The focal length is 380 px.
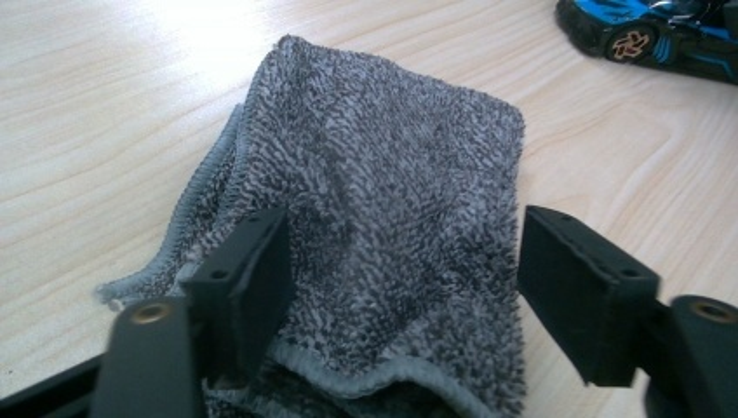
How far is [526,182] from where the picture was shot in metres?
0.16

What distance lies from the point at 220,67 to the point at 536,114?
0.494ft

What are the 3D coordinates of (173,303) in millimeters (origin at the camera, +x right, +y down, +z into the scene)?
(-33, 16, 64)

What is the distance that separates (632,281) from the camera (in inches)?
2.52

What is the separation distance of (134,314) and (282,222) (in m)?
0.03

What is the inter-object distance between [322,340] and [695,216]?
173 mm

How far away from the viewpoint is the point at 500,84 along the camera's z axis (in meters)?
0.19

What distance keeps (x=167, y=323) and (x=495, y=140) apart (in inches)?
4.23

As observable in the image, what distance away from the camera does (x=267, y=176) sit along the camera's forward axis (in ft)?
0.30

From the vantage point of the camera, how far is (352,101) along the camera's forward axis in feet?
0.36

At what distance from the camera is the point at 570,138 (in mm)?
176

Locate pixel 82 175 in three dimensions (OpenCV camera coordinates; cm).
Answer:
(-10.2, -1.2, 13.4)

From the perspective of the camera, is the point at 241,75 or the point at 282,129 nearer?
the point at 282,129

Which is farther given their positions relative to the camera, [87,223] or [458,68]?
[458,68]

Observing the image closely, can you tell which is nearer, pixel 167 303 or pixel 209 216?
pixel 167 303

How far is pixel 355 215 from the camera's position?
0.09m

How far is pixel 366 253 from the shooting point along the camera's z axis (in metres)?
0.09
